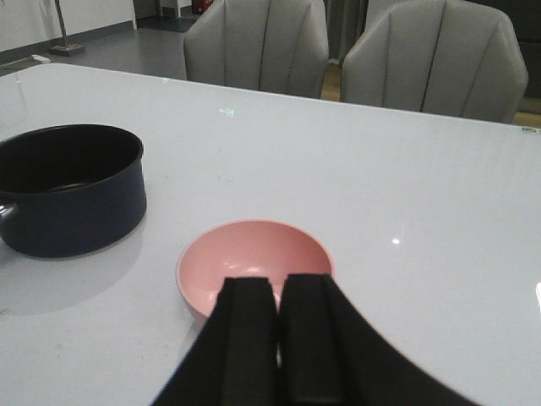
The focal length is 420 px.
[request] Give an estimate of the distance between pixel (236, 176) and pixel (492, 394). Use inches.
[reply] I get 15.8 in.
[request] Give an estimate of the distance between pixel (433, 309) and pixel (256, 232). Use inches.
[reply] I get 7.2 in.
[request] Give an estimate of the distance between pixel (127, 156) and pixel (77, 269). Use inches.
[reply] I get 6.4 in.
